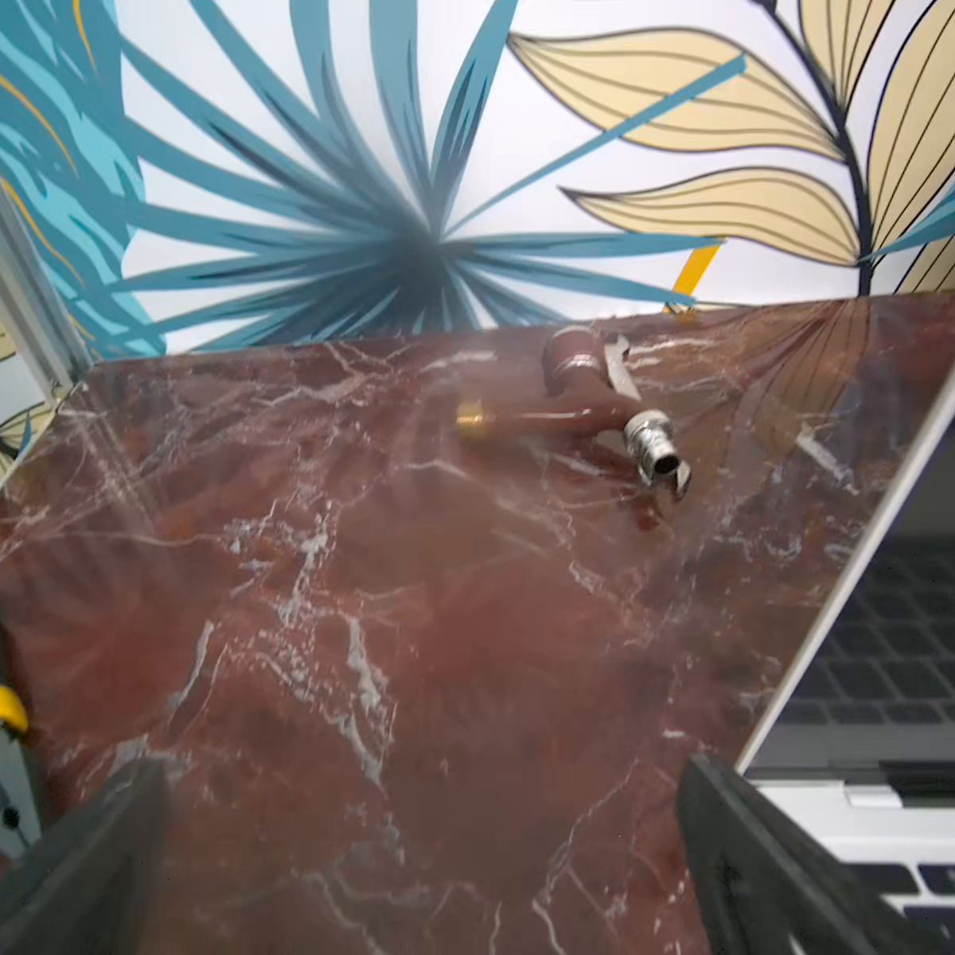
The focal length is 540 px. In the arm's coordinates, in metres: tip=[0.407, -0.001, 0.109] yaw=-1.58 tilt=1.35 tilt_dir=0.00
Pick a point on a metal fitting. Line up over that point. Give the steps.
Metal fitting: at (607, 406)
Where the gripper would land: (433, 929)
Offset right in the image ≈ 0.101 m
Offset up in the image ≈ 0.204 m
Image right, in the arm's axes = (cos(yaw), sin(yaw)) = (cos(-1.58), sin(-1.58)) = (-0.009, -1.000)
Image up, in the arm's axes = (-sin(yaw), cos(yaw)) = (1.000, -0.009)
Move = offset right × image right + offset up × image up = 0.101 × (-0.009, -1.000) + 0.204 × (1.000, -0.009) = (0.203, -0.103) m
New position = tip + move = (0.407, -0.001) + (0.203, -0.103) = (0.610, -0.104) m
Length of the move = √(0.203² + (-0.103)²) = 0.228 m
Lined up before moving (within 0.02 m)? 0.228 ≥ 0.02, so no
